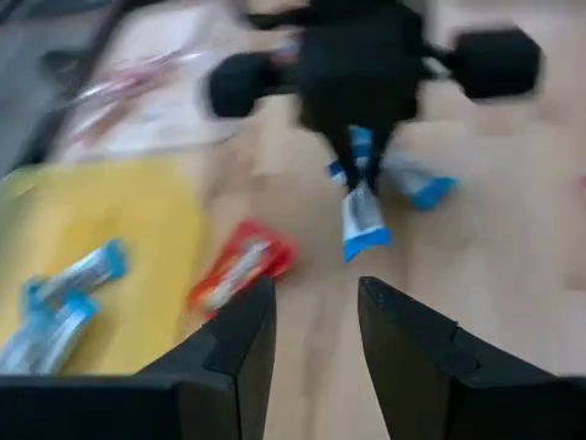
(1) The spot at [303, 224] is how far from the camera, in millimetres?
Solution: 309 mm
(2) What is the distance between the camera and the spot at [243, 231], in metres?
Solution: 0.312 m
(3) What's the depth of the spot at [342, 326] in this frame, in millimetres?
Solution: 261 mm
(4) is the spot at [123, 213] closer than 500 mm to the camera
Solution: Yes
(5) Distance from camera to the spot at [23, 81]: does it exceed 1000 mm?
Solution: Yes
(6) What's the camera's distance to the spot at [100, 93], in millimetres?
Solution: 474 mm
